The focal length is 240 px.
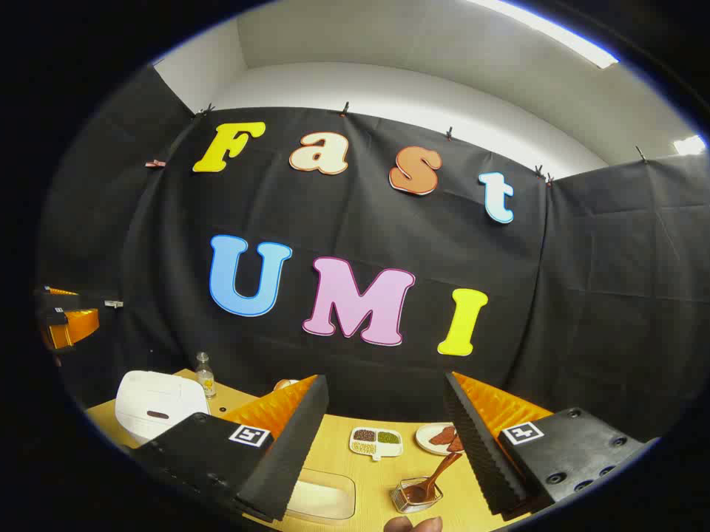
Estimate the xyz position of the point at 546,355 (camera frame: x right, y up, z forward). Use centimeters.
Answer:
(76.8, -41.8, 66.5)

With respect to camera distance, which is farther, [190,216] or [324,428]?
[190,216]

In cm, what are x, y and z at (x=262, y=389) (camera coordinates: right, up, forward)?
(-39.6, -56.3, 79.2)

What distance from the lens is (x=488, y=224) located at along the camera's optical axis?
844 millimetres

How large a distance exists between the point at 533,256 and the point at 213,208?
1.372 m

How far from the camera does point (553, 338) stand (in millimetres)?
662

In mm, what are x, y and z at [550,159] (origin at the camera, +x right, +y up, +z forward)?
(1178, 783, 941)

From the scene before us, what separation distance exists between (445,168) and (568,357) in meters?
1.023

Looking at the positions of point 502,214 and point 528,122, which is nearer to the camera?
point 502,214

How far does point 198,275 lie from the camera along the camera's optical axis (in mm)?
757

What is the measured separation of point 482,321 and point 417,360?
0.313 m

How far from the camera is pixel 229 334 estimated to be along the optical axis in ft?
2.566

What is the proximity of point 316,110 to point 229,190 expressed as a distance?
0.586m

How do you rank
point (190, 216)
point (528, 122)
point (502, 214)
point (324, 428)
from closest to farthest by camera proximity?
point (324, 428)
point (190, 216)
point (502, 214)
point (528, 122)

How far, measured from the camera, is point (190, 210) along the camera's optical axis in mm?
743

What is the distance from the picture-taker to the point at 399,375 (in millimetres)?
786

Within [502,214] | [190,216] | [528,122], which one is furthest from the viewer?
[528,122]

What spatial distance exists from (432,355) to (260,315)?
660mm

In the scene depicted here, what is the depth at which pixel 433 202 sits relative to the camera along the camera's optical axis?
0.846 metres

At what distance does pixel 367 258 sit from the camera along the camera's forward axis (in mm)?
822

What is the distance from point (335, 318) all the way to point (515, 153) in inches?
51.35

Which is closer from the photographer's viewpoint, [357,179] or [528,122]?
[357,179]

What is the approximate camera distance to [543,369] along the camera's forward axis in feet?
2.123
